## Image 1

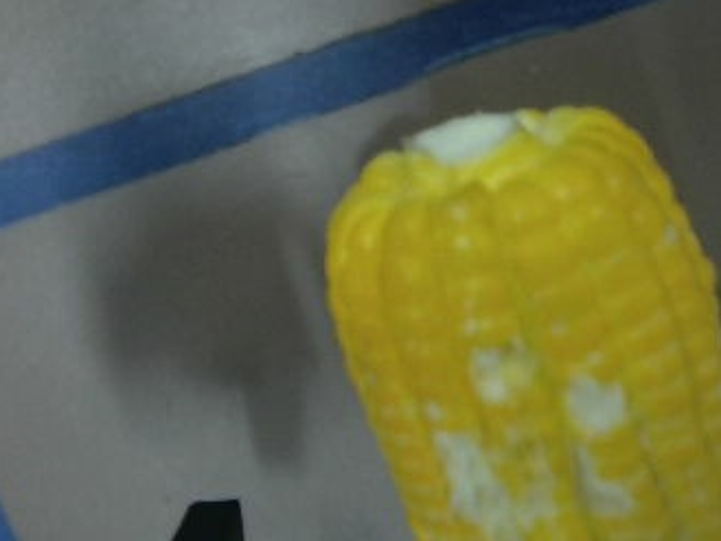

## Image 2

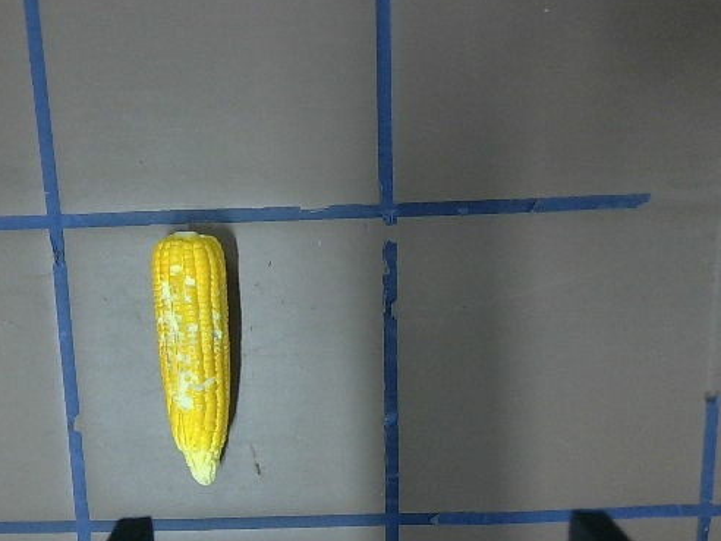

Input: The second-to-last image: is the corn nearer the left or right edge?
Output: right
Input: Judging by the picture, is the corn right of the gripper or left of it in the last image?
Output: left
